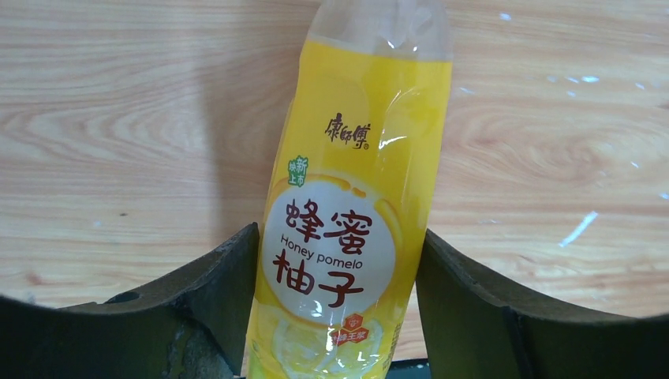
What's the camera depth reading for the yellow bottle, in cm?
10.9 centimetres from the camera.
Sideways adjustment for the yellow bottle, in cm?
For the yellow bottle: 0.5 centimetres to the right.
